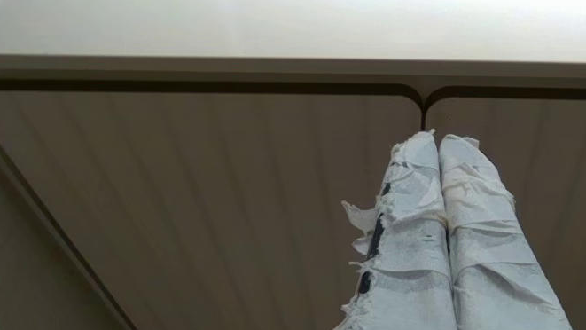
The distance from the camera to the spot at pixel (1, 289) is 71.0 centimeters.
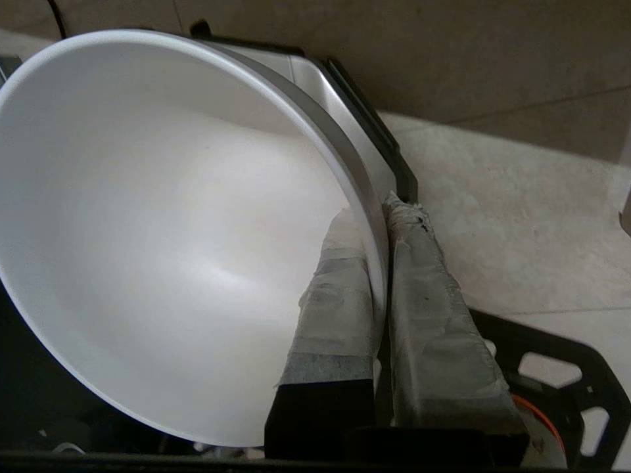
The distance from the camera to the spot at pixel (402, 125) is 66.3 centimeters.
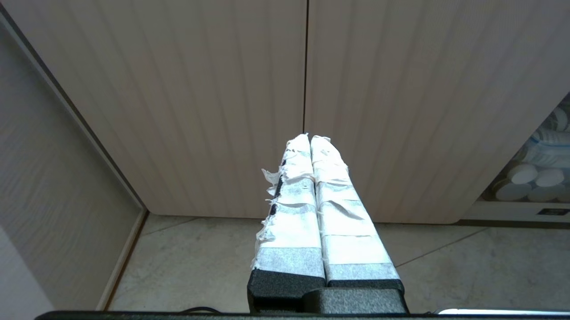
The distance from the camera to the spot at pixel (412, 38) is 39.8 centimeters.
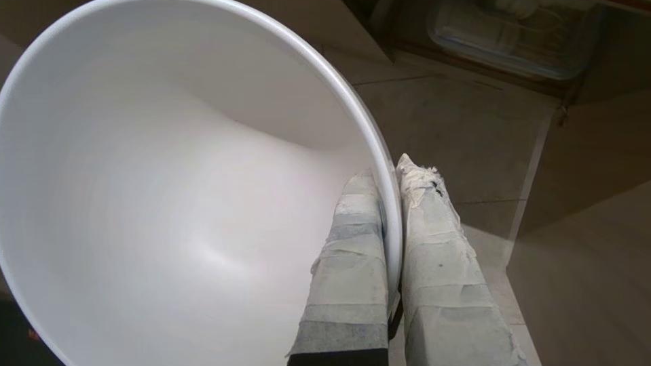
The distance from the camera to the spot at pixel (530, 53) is 82.8 centimeters.
